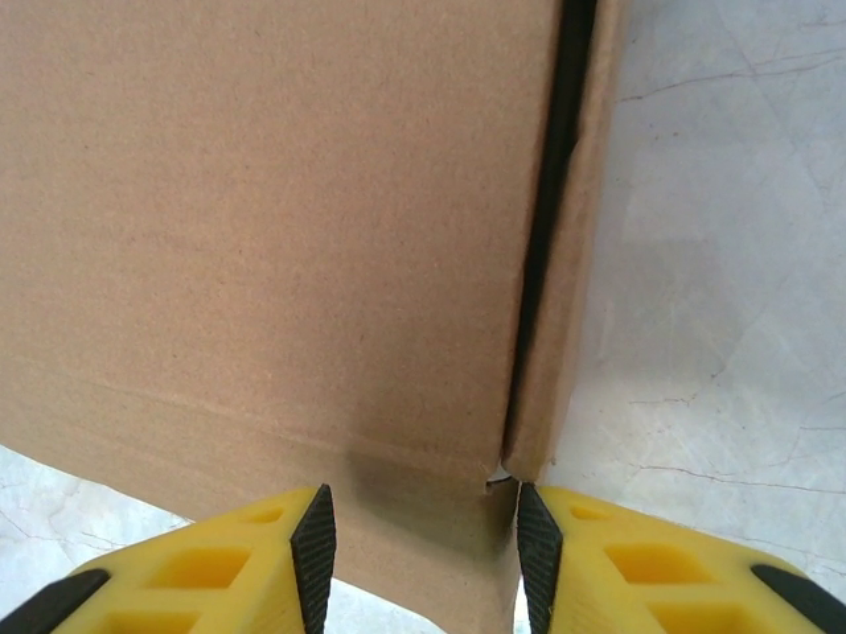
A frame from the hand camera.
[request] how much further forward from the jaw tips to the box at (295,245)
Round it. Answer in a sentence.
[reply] Measured along the approach axis, the fingertips are short of the box at (295,245) by 2 inches.
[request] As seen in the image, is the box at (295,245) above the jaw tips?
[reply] Yes.
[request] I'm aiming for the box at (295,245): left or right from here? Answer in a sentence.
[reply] In the photo, the box at (295,245) is found to the left of the gripper.
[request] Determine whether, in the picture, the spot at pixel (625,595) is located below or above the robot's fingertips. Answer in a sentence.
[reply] In the picture, the spot at pixel (625,595) is below the robot's fingertips.
